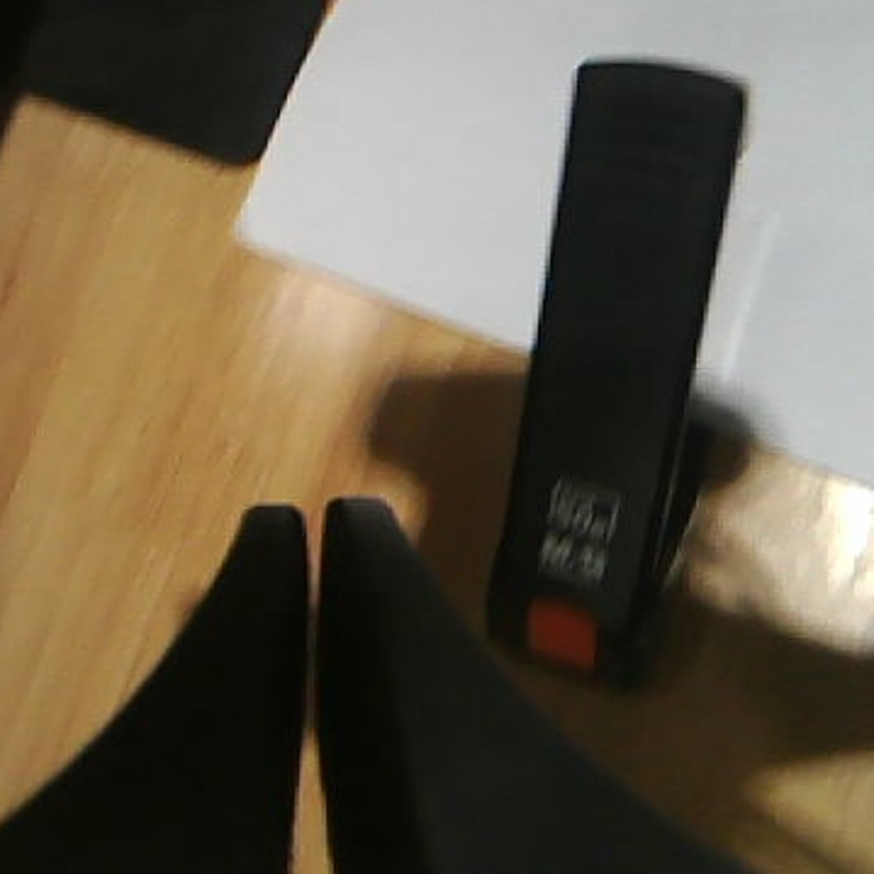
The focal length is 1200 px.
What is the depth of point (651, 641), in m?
0.290
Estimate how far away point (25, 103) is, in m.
0.383
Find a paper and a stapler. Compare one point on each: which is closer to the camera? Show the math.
Paper: at (780, 47), depth ≈ 30.3 cm
Stapler: at (622, 388), depth ≈ 24.0 cm
Compare the depths: 24.0 < 30.3
Closer to the camera: stapler
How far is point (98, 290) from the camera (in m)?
0.364
